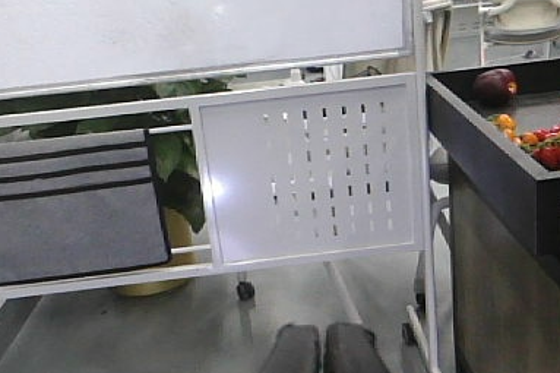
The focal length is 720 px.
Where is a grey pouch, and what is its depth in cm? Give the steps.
Position in the image: (48, 208)
Opposite edges: (47, 139), (64, 277)
Span in the image = sqrt((64 - 47)**2 + (277 - 139)**2) = 139 px
Real span ~ 29.6 cm
Distance from the camera = focal length * real span / span in the image = 720 * 29.6 / 139 = 153.3 cm
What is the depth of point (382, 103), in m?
1.461
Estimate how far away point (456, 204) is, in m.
1.505
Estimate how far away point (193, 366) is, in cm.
195.2
